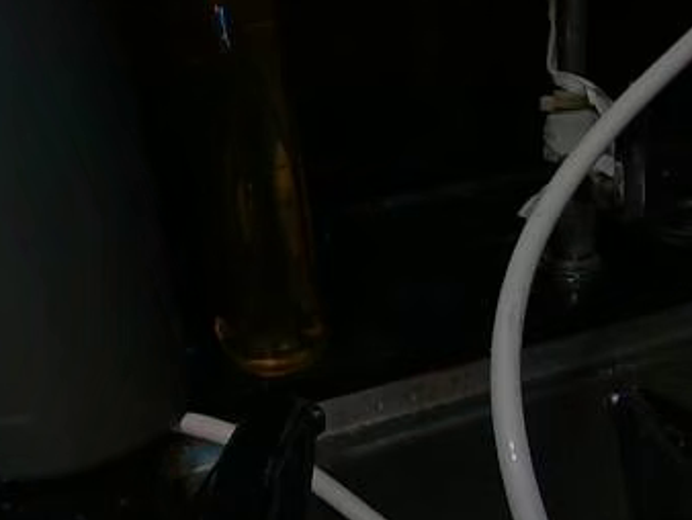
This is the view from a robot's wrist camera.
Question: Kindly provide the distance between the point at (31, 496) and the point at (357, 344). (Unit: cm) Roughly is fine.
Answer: My estimate is 18 cm.

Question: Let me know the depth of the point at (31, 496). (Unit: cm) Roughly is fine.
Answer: 37 cm from the camera.

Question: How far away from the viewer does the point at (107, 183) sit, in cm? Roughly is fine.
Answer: That's 35 cm.

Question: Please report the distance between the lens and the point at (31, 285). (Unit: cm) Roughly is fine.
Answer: Its depth is about 34 cm.

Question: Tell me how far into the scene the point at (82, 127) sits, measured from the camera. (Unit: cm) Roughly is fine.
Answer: Close to 34 cm.

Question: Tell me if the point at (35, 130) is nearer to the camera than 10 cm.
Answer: no

